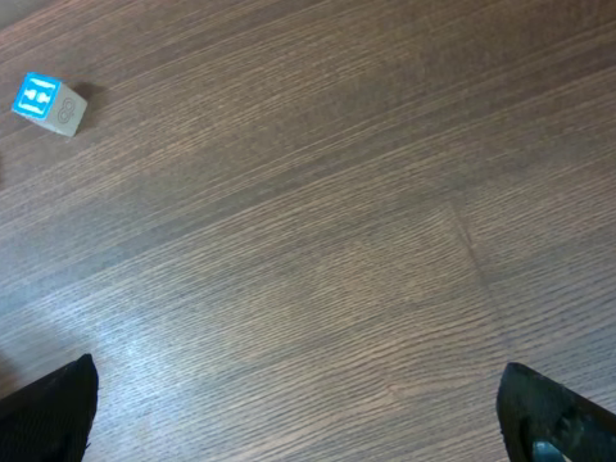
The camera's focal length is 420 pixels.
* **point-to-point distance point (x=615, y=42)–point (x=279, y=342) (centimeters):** 28.9
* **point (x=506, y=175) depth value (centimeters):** 26.2
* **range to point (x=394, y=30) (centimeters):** 29.2
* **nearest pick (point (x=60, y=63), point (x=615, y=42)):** point (x=615, y=42)
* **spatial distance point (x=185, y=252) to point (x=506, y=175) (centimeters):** 21.3
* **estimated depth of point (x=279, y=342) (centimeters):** 26.0
